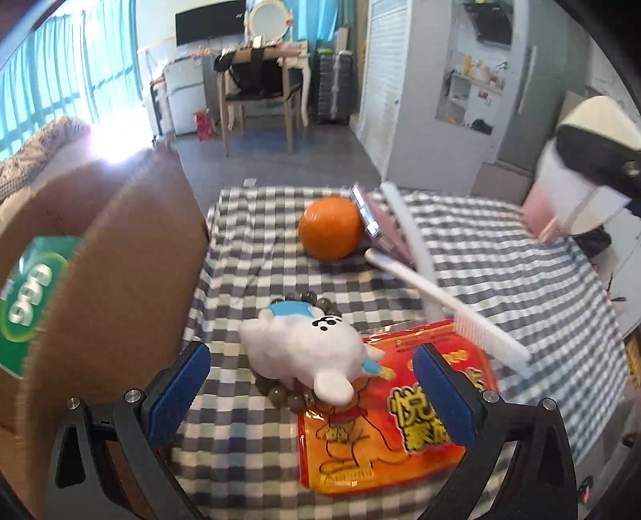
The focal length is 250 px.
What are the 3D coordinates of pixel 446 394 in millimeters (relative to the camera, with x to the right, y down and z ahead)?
(48, 43, 71)

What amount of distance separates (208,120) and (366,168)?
144.8cm

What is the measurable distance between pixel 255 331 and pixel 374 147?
1.591 metres

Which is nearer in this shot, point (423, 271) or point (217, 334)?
point (217, 334)

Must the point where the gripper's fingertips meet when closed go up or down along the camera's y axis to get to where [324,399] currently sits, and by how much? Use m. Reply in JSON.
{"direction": "down", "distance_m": 0.019}

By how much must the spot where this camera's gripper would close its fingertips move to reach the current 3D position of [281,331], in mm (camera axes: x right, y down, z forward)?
(-14, -7, -14)

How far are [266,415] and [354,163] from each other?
1570mm

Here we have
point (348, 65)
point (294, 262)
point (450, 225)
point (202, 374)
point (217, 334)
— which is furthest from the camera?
point (348, 65)

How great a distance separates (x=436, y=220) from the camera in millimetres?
249

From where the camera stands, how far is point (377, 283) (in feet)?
0.644

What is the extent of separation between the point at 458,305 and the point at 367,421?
0.357ft

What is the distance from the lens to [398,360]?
147 mm

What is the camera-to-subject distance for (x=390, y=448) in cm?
11.1

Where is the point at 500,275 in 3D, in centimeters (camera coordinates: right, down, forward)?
(20.1, 0.1, 20.4)

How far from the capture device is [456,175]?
3.868ft

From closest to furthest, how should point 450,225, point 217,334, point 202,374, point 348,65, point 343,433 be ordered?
point 202,374 < point 343,433 < point 217,334 < point 450,225 < point 348,65

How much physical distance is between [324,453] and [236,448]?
0.167ft

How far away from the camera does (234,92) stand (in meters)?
1.271

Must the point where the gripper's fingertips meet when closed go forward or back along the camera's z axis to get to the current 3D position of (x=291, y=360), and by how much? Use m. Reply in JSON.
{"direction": "back", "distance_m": 0.019}

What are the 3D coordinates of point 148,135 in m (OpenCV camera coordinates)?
(-1.729, -1.487, 1.901)

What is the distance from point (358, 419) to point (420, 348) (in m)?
0.062

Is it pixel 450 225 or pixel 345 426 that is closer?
pixel 345 426

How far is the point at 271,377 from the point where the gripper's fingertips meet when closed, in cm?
3.2

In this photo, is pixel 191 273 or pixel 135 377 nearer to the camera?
pixel 135 377

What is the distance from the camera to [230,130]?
188.2 centimetres

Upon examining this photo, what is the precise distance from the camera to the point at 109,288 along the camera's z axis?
0.092 m

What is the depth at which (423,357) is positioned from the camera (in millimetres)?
95
